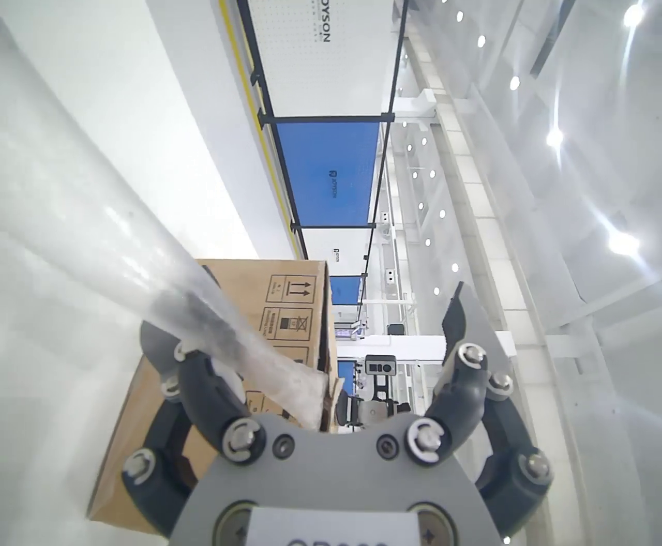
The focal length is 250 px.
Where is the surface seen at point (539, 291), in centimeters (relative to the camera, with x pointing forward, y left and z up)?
(447.9, -377.9, -34.4)

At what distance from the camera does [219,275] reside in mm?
267

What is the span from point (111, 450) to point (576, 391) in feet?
18.502

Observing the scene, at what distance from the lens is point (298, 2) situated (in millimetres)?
1476

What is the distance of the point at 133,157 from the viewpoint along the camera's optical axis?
0.207m

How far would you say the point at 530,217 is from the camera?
4621 mm

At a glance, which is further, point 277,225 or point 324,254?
point 324,254

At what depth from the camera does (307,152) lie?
7.689 ft

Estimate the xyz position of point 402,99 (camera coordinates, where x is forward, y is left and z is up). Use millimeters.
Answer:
(5864, -1582, 4235)

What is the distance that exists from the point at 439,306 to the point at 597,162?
444.1 cm

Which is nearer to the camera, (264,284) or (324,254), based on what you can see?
(264,284)

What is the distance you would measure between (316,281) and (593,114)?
510.5 centimetres

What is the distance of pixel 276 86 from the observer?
189.5 cm

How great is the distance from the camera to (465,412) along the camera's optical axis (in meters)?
0.066

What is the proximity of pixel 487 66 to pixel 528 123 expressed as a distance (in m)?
1.843

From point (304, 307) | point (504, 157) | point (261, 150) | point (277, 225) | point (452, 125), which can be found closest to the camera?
point (304, 307)

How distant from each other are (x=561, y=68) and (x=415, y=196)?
4.427 metres

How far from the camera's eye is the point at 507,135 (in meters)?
4.930

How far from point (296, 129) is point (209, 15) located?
968 millimetres

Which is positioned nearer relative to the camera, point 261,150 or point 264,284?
point 264,284

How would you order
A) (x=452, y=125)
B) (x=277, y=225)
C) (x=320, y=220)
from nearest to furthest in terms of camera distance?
(x=277, y=225) → (x=320, y=220) → (x=452, y=125)

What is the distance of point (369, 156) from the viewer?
2367 millimetres

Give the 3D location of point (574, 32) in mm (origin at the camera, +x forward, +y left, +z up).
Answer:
(2984, -3445, 3492)
